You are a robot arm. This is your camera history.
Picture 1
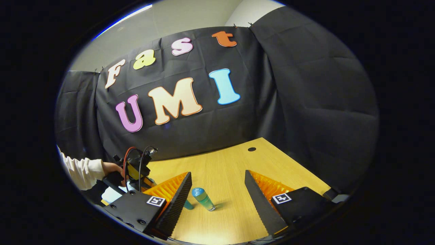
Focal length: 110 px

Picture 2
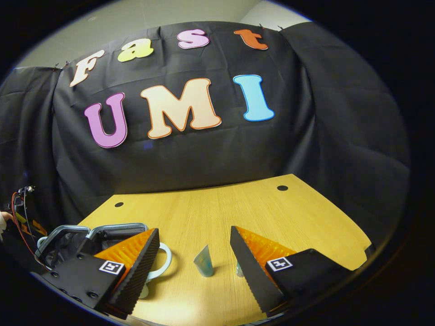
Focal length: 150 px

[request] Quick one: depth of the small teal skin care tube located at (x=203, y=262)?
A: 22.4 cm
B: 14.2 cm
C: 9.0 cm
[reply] A
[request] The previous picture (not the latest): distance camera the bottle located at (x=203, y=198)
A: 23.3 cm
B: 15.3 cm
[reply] A
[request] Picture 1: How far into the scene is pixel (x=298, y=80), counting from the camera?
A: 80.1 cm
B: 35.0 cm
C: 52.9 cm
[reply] C
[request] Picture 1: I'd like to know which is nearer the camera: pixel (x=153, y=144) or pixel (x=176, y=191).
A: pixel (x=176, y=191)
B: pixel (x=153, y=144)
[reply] A
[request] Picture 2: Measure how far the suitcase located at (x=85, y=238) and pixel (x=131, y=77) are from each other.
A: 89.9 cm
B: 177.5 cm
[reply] A
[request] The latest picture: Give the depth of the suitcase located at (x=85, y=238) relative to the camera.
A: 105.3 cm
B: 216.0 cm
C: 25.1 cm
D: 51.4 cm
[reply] C
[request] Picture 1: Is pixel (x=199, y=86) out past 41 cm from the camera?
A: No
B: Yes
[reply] B
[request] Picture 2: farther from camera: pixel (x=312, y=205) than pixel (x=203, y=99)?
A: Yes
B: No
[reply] B
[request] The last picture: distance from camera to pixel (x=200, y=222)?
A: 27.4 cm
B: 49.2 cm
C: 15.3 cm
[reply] B
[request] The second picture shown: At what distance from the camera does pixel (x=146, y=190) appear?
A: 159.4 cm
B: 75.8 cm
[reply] B
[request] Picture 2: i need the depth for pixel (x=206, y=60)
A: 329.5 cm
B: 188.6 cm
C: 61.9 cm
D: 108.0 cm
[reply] C
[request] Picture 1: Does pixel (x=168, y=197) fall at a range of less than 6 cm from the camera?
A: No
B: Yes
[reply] A
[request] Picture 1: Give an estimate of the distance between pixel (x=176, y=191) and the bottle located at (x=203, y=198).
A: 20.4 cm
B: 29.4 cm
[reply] A
